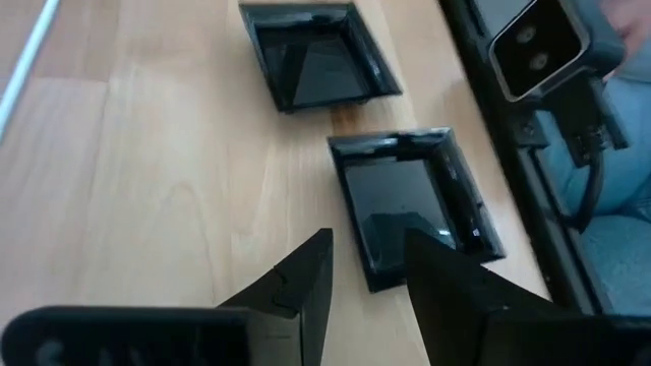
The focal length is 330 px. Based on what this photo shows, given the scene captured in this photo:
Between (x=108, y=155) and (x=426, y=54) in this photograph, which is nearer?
(x=108, y=155)

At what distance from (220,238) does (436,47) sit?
177mm

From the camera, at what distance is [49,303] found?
100 millimetres

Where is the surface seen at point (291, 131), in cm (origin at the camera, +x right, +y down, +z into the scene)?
(-1.7, -2.5, 15.1)

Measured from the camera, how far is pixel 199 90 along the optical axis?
146 millimetres

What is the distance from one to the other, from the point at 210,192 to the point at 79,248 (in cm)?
4.6

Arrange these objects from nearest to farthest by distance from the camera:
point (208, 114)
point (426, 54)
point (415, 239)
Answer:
1. point (415, 239)
2. point (208, 114)
3. point (426, 54)

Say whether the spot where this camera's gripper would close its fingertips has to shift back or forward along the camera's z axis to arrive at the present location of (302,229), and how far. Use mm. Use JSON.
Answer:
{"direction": "forward", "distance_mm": 24}

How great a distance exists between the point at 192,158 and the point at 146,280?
0.049 m

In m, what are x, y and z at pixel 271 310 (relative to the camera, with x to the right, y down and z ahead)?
(-0.010, 0.022, 0.057)

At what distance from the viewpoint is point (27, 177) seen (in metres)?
0.113

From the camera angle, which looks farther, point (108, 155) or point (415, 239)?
point (108, 155)

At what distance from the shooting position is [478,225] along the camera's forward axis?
0.140 meters

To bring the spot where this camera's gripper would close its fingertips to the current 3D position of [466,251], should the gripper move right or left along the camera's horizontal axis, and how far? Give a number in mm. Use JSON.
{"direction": "right", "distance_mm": 48}

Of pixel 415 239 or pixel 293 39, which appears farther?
pixel 293 39

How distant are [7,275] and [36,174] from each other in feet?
0.113

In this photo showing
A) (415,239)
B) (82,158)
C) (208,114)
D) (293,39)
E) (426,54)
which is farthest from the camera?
(426,54)

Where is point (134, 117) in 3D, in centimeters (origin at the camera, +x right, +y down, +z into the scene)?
(-7.8, -2.8, 13.2)

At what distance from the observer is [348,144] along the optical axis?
0.463 ft

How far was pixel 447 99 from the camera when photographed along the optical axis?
0.192 metres

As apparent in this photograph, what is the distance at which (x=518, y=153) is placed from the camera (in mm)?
180

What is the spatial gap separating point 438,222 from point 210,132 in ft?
0.345

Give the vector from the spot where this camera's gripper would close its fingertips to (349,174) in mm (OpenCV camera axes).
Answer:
(-1, -24, 30)

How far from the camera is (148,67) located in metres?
0.143

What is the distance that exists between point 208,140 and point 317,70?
2.48 inches

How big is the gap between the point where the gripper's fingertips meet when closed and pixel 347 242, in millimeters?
27

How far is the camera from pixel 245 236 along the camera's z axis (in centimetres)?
12.6
